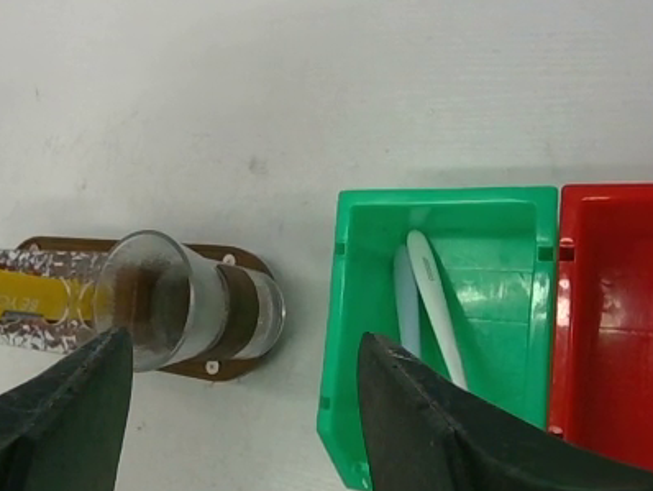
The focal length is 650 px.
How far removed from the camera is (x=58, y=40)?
2.123ft

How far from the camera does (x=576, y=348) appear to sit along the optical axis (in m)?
0.33

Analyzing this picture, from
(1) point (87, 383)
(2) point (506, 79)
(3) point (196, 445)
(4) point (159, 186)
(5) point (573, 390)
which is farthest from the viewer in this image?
(4) point (159, 186)

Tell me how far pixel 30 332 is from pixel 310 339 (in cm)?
21.0

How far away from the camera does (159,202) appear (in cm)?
55.1

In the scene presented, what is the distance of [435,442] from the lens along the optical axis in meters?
0.09

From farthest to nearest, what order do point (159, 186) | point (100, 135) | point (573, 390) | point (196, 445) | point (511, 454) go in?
point (100, 135) > point (159, 186) > point (196, 445) > point (573, 390) > point (511, 454)

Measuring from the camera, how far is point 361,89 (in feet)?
1.58

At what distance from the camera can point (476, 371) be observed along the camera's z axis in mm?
411

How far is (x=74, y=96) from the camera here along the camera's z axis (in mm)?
622

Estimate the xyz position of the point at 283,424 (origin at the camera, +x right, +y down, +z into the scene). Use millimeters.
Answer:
(-32, 130, 465)

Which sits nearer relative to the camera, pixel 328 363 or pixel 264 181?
pixel 328 363

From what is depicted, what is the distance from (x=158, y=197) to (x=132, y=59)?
14.3cm

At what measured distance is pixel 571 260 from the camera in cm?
32.6

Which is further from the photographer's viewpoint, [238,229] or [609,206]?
[238,229]

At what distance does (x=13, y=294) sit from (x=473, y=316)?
0.994ft

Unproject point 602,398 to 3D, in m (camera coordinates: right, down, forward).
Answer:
(0.155, 0.086, 0.379)

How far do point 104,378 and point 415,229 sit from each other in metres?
0.32

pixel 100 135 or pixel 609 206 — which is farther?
pixel 100 135

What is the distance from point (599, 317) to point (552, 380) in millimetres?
88

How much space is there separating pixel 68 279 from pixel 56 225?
0.17m

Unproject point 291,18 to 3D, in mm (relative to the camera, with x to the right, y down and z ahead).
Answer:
(-29, -181, 520)

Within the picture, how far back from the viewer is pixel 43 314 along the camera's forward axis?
44.3 cm
